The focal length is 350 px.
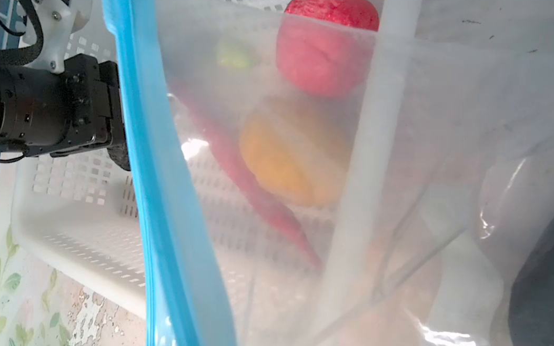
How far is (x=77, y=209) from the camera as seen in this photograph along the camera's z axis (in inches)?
14.36

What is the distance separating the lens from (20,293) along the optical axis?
478 mm

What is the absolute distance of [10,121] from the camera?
21.5 cm

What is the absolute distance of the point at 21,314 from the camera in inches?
18.36

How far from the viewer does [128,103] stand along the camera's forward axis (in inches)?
2.85

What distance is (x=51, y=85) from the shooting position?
23.9 centimetres

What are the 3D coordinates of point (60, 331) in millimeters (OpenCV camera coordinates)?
(-288, 197, 418)

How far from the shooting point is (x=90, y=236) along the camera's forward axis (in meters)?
0.337

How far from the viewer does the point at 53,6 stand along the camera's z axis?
0.261 m

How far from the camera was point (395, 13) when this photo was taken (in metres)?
0.201

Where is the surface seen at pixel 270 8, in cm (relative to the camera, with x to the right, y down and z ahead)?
(-0.8, -13.0, 32.4)
